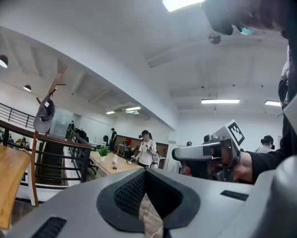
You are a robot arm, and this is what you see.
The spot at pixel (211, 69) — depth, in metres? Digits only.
1.969
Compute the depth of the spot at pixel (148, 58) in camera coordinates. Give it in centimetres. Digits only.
223.1
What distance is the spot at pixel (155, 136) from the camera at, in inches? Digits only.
184.8
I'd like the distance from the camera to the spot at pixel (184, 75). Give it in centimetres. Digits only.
251.5
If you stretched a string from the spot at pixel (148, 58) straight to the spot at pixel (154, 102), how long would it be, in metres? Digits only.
1.332
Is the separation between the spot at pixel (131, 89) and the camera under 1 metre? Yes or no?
No
